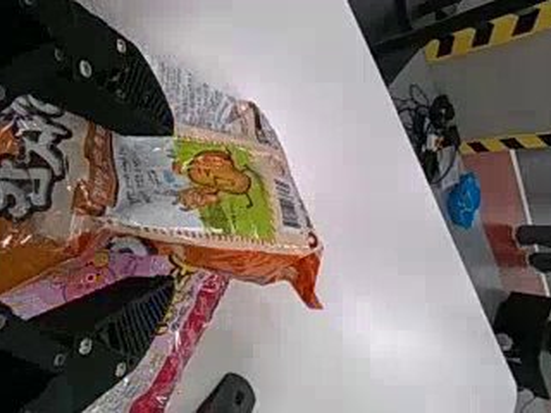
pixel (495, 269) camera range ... 9.1 feet
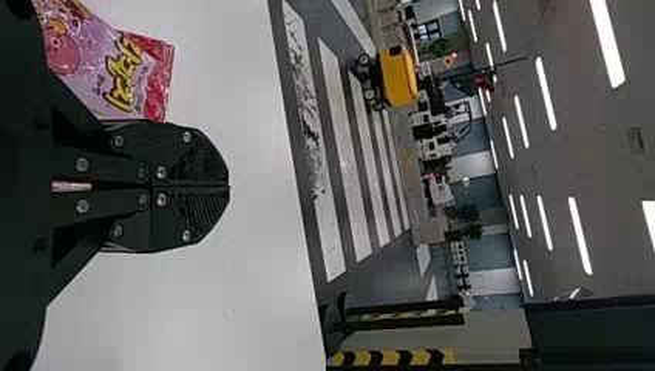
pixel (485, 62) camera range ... 36.0 feet
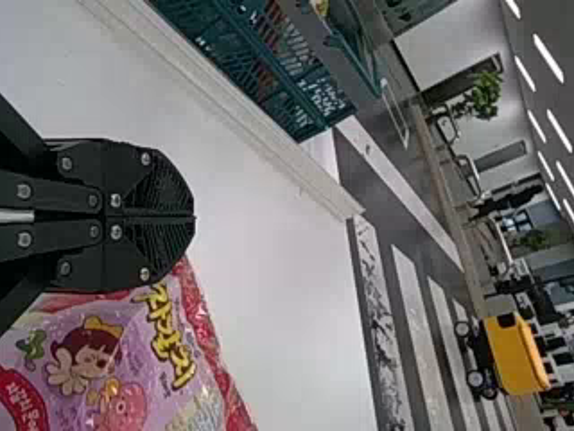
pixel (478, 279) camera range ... 20.7 feet
